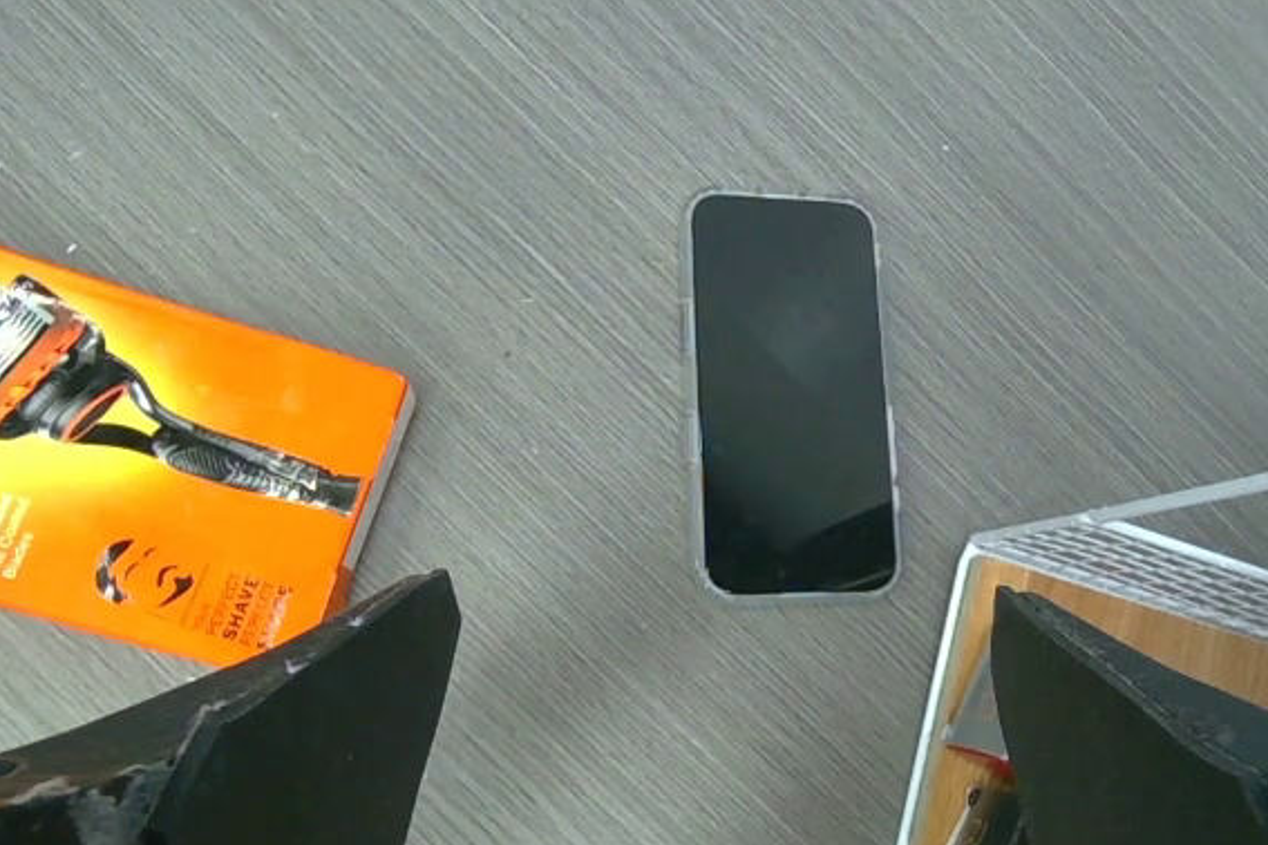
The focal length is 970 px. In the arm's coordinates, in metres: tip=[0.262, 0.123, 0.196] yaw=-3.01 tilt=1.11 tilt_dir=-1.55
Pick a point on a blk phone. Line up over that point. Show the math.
Blk phone: pixel (792, 475)
Going straight down, the gripper lands at: (610, 656)
Error right in the image: about 0.060 m
Error up in the image: about 0.064 m
Image right, in the arm's axes = (cos(yaw), sin(yaw)) = (cos(-3.01), sin(-3.01)) = (-0.991, -0.131)
Image up, in the arm's axes = (-sin(yaw), cos(yaw)) = (0.131, -0.991)
Move = error right * image right + error up * image up = 0.060 * (-0.991, -0.131) + 0.064 * (0.131, -0.991) = (-0.051, -0.071) m
Goal = tip + move = (0.262, 0.123) + (-0.051, -0.071) = (0.211, 0.052) m
Distance to move = sqrt((-0.051)^2 + (-0.071)^2) = 0.087 m
Lined up before the move (within 0.02 m)? 0.087 >= 0.02, so no
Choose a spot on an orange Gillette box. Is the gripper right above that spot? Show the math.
Orange Gillette box: pixel (88, 457)
Going straight down, the gripper lands at: (610, 656)
Error right in the image: about -0.156 m
Error up in the image: about 0.054 m
Image right, in the arm's axes = (cos(yaw), sin(yaw)) = (cos(-3.01), sin(-3.01)) = (-0.991, -0.131)
Image up, in the arm's axes = (-sin(yaw), cos(yaw)) = (0.131, -0.991)
Move = error right * image right + error up * image up = -0.156 * (-0.991, -0.131) + 0.054 * (0.131, -0.991) = (0.162, -0.033) m
Goal = tip + move = (0.262, 0.123) + (0.162, -0.033) = (0.424, 0.090) m
Distance to move = sqrt(0.162^2 + (-0.033)^2) = 0.165 m
Lined up (within 0.02 m)? 0.165 >= 0.02, so no
